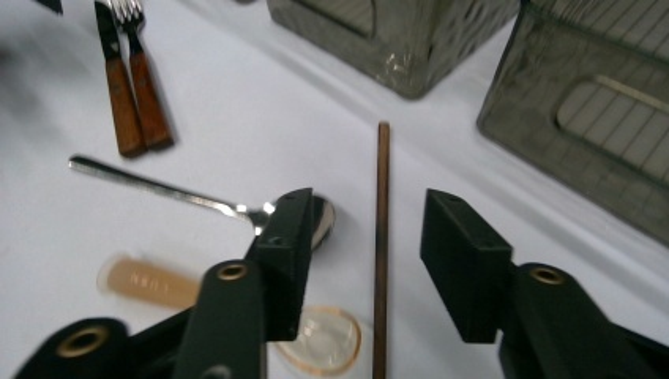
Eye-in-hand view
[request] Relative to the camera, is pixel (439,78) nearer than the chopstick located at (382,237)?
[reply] no
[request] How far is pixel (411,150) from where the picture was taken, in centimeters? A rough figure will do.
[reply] roughly 20 centimeters
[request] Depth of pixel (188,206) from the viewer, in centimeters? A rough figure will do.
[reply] roughly 20 centimeters
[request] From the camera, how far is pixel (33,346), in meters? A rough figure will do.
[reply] roughly 0.17 meters
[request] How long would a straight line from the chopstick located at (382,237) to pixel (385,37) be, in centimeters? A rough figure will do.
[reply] roughly 11 centimeters
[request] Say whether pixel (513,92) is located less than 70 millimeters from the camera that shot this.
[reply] no
